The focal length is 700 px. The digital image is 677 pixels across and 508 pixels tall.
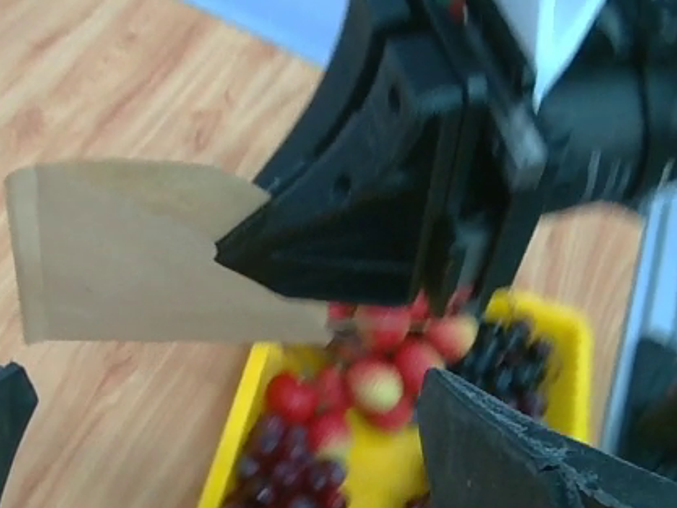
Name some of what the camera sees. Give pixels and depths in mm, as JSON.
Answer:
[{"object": "filter", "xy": [138, 252], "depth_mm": 219}]

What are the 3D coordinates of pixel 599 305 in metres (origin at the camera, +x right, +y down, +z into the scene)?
(0.235, 0.049, 0.689)

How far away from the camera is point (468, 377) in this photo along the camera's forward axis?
561 mm

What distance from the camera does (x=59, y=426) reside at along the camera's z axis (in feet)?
1.536

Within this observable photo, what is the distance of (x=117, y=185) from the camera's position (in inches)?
8.16

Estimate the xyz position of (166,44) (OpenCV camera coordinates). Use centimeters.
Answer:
(-18.0, -21.7, 72.3)

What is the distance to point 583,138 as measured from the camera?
0.199 m

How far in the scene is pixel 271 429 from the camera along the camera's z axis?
46.4 centimetres

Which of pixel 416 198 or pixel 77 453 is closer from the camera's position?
pixel 416 198

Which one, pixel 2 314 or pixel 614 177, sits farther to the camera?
pixel 2 314

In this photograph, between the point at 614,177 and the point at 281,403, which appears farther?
the point at 281,403

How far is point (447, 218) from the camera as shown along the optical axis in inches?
7.97

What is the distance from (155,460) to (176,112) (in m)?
0.345

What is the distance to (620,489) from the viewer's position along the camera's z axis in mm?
90

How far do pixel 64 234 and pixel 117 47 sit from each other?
55.2 centimetres

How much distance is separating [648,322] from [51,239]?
608 millimetres

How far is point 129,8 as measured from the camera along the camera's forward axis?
738mm

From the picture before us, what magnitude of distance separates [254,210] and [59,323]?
0.244 feet
